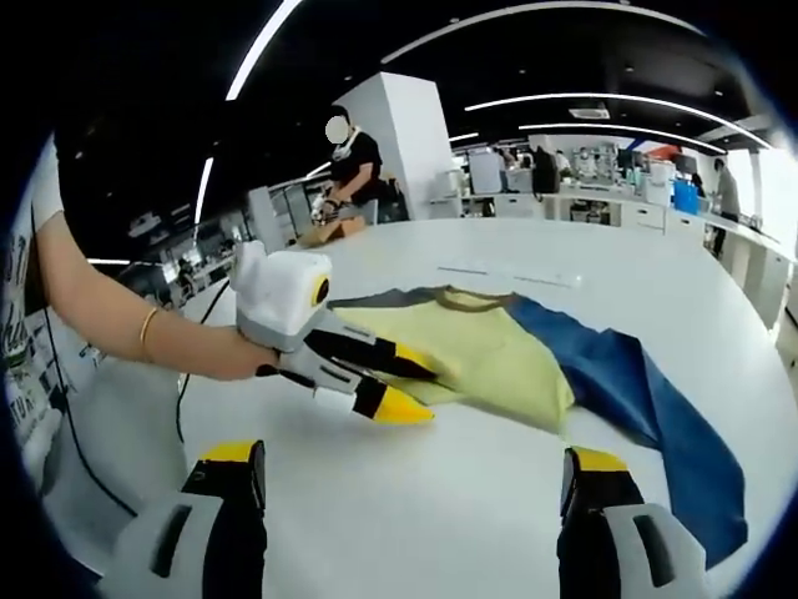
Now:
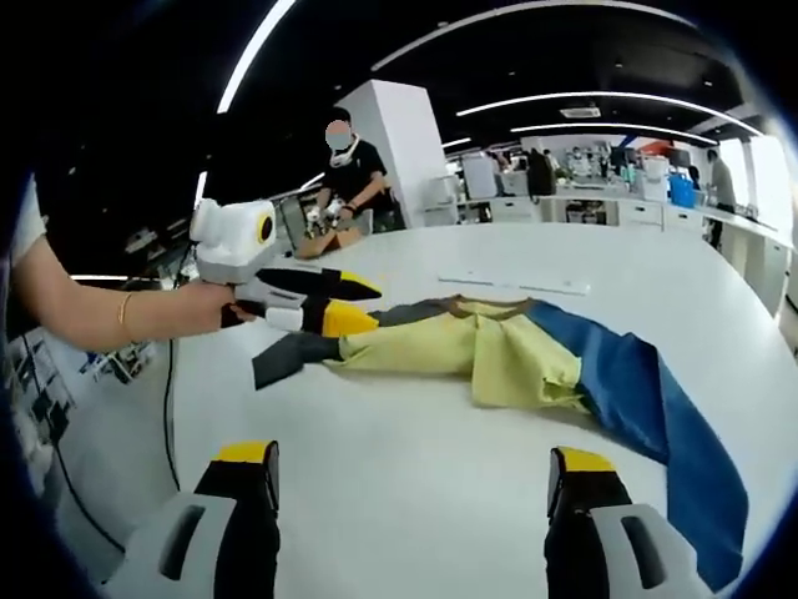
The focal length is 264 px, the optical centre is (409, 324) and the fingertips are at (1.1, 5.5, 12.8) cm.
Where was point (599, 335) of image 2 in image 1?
[575, 331]
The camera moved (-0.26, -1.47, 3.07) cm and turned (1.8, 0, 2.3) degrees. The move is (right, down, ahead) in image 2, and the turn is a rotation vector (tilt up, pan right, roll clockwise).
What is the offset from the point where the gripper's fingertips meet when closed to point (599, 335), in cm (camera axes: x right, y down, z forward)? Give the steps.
In image 1: (575, 331)
Lens distortion: too large to triangulate
Depth by eye ≈ 24.8 cm
Right of the camera ≈ 21.9 cm
Down from the camera ≈ 1.2 cm
Offset = (right, down, depth) - fingertips = (21.9, 1.2, 24.8) - (1.1, 5.5, 12.8) = (20.8, -4.3, 12.0) cm
Is that point where the fingertips would close? no
